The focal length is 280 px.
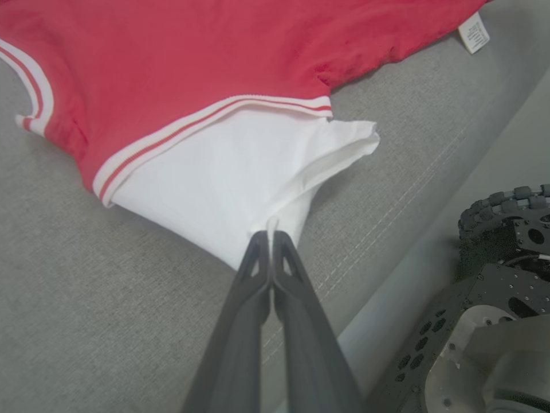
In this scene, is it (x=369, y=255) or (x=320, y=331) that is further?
(x=369, y=255)

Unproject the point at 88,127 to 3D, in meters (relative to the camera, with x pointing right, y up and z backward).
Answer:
(-0.109, 0.046, -0.163)

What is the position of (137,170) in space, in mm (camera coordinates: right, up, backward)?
(-69, 18, -141)

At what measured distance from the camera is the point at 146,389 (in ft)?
0.409

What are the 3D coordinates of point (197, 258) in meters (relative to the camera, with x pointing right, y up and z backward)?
(-0.042, -0.028, -0.152)

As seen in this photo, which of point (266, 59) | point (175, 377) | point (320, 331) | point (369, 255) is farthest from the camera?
point (266, 59)

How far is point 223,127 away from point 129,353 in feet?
0.412

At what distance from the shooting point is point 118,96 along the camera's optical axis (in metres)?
0.171

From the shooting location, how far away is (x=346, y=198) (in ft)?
0.591

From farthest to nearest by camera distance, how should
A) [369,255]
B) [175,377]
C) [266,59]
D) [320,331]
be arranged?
[266,59], [369,255], [175,377], [320,331]

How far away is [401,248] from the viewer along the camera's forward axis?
0.609 ft

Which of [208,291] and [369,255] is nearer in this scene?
[208,291]

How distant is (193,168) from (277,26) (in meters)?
0.142

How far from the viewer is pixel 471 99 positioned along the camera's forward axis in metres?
0.240

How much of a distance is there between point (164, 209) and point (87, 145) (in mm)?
71

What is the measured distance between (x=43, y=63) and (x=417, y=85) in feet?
0.911

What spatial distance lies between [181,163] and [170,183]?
13mm

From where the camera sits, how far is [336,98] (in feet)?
0.717

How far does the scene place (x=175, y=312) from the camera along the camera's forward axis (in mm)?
139

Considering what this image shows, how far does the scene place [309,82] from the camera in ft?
0.650

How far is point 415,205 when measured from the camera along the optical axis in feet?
0.631

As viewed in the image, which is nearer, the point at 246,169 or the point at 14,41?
the point at 246,169

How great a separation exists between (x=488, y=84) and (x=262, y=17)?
209mm
